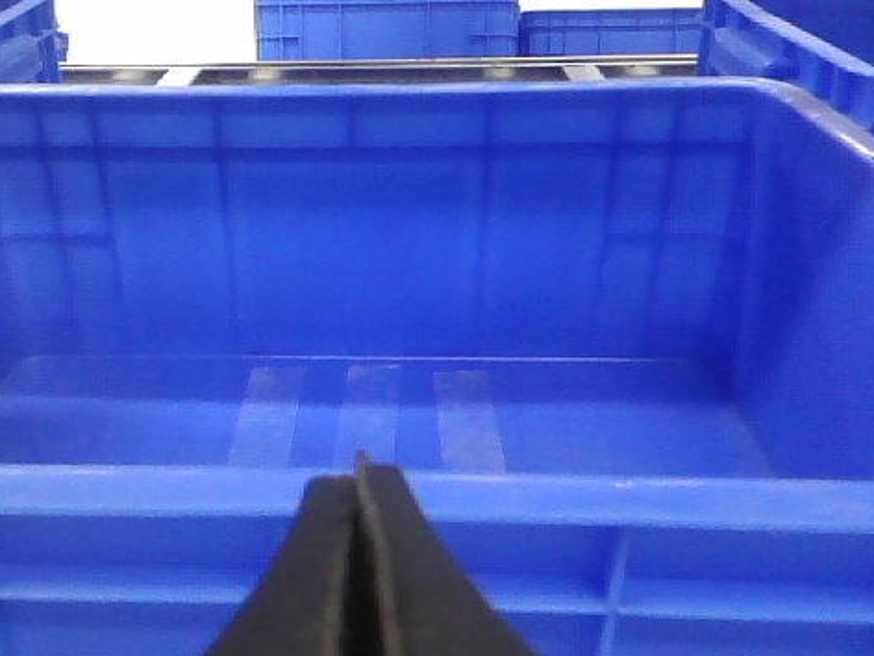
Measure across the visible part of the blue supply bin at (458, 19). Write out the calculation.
Physical span ≈ 42.0 cm
Opposite edges: (257, 23), (518, 18)
Span in the image = √((518 − 257)² + (23 − 18)²) = 261 px
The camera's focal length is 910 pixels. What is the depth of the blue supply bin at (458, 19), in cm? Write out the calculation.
Depth = focal length × physical span ÷ span in the image = 910 × 42.0 ÷ 261 = 146.4 cm
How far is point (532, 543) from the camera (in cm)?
19.0
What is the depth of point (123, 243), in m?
0.503
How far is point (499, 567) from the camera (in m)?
0.195
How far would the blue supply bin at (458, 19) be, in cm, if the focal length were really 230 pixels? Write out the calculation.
Depth = focal length × physical span ÷ span in the image = 230 × 42.0 ÷ 261 = 37.0 cm
